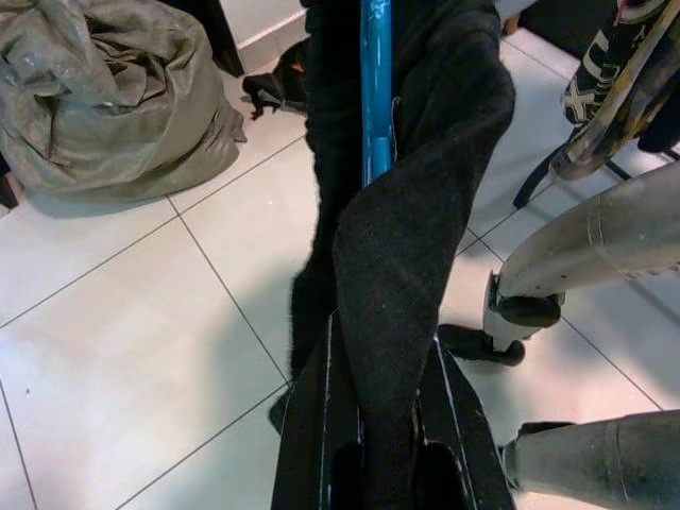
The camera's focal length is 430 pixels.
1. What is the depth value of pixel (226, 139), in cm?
Pixel (226, 139) sits about 112.9 cm away.
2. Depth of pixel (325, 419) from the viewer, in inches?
Close to 2.5 in.
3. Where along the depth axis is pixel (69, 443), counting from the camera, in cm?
Estimated at 87.0 cm.
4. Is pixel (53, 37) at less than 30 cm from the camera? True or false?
False
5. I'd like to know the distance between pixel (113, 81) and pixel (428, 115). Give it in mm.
946 mm or so.
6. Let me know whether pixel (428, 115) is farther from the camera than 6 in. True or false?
False
